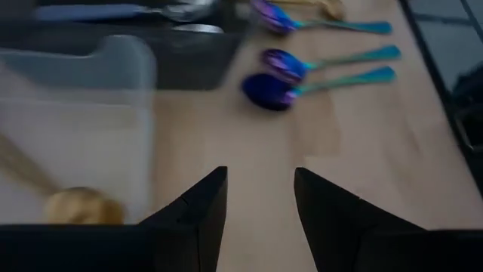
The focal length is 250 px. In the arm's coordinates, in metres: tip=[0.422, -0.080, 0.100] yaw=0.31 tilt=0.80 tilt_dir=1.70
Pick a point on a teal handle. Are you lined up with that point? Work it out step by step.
Teal handle: pixel (383, 75)
Going straight down, the gripper lands at: (233, 212)
Offset right in the picture ~ 0.174 m
Offset up in the picture ~ 0.160 m
Picture right, in the arm's axes = (cos(yaw), sin(yaw)) = (cos(0.31), sin(0.31)) = (0.952, 0.305)
Picture up, in the arm's axes = (-sin(yaw), cos(yaw)) = (-0.305, 0.952)
Move = offset right * picture right + offset up * picture up = 0.174 * (0.952, 0.305) + 0.160 * (-0.305, 0.952) = (0.117, 0.205) m
Goal = tip + move = (0.422, -0.080) + (0.117, 0.205) = (0.539, 0.125) m
Length of the move = sqrt(0.117**2 + 0.205**2) = 0.236 m
Lined up (within 0.02 m)? 0.236 >= 0.02, so no
